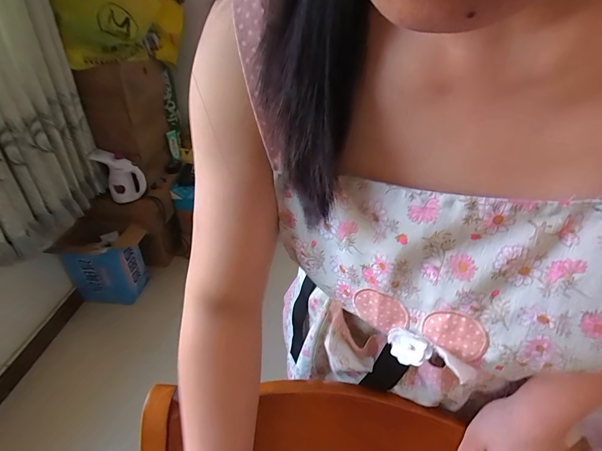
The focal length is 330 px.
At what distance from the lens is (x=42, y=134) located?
102.0 cm

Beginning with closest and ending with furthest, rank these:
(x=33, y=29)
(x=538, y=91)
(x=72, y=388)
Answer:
(x=538, y=91)
(x=33, y=29)
(x=72, y=388)

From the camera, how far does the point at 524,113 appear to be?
0.555ft

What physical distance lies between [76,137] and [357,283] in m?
1.309

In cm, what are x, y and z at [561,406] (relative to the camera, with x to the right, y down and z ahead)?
(24.4, 17.0, 30.6)

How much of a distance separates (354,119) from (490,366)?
20.4 cm

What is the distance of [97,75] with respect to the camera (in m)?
1.094

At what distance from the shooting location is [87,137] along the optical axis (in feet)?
4.052

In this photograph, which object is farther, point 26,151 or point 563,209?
point 26,151

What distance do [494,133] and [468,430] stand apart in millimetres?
321

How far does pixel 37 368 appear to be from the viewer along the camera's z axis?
54.22 inches

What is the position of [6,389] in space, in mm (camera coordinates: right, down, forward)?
(-1122, 625, 1243)

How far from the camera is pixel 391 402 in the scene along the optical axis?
1.244 ft

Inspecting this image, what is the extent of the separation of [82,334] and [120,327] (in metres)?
0.291

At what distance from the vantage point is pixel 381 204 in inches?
8.59

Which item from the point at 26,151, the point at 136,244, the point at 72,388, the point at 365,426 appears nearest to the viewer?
the point at 365,426

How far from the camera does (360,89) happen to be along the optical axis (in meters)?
0.188

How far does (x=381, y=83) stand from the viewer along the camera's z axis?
184 millimetres

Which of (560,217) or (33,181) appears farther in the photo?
(33,181)

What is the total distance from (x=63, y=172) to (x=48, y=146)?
116mm

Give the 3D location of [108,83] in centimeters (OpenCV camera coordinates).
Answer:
(-66.5, -48.8, 112.5)

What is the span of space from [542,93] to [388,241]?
0.116m

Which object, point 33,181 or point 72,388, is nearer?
point 33,181
